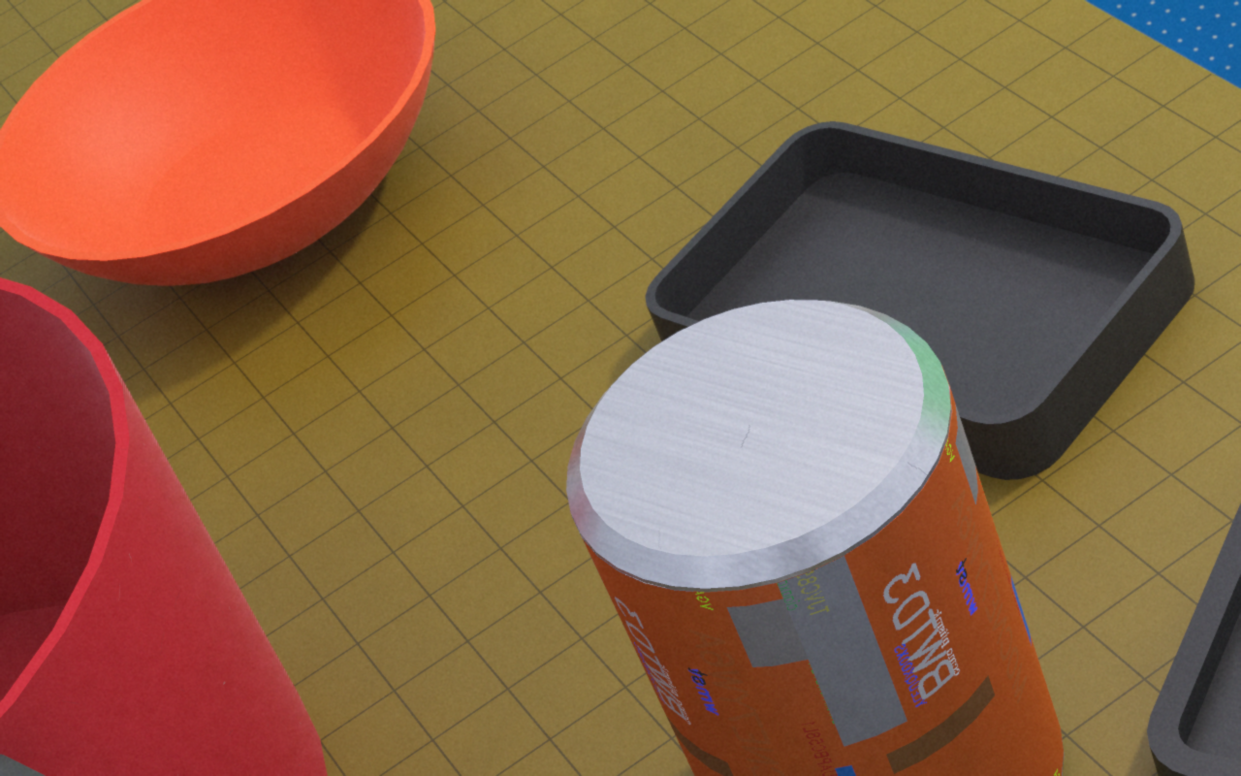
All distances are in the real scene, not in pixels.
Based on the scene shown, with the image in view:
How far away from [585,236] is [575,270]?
0.014m

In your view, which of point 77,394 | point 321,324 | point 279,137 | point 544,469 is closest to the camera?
point 77,394

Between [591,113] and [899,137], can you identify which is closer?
[899,137]

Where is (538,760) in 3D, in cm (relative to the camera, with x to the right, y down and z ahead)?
(-1.8, 8.4, 59.8)

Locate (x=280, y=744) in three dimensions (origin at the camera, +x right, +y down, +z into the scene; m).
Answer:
(-0.075, 0.078, 0.584)

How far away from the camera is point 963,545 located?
488 mm

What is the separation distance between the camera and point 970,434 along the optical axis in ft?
2.001

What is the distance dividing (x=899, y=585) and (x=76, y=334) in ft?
0.648

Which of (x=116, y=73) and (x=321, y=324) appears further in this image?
(x=116, y=73)

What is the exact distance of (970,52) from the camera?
0.738 meters

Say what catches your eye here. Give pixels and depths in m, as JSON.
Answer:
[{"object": "bowl", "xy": [211, 134], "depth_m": 0.823}]

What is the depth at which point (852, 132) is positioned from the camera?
698 mm

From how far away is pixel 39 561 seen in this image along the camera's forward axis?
2.207 feet

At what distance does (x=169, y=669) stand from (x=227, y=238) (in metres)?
0.210

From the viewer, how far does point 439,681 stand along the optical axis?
0.626m

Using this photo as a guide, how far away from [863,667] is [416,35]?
1.146ft

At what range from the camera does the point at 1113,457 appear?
610 millimetres

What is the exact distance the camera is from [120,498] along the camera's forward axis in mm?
525
